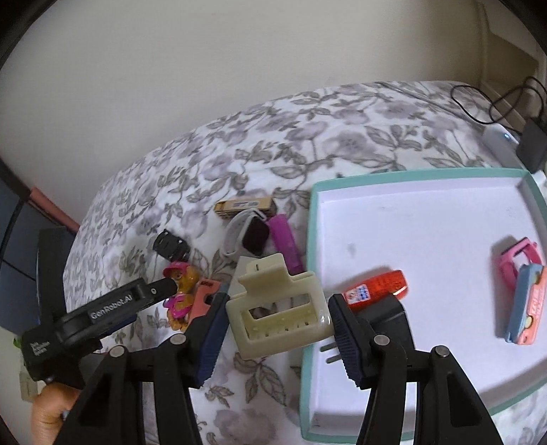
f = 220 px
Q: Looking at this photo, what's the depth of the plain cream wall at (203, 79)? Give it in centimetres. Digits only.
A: 41.6
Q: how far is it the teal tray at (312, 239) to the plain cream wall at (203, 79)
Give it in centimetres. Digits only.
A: 46.7
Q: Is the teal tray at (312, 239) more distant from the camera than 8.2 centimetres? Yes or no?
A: yes
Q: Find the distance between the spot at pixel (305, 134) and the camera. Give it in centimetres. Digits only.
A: 31.8
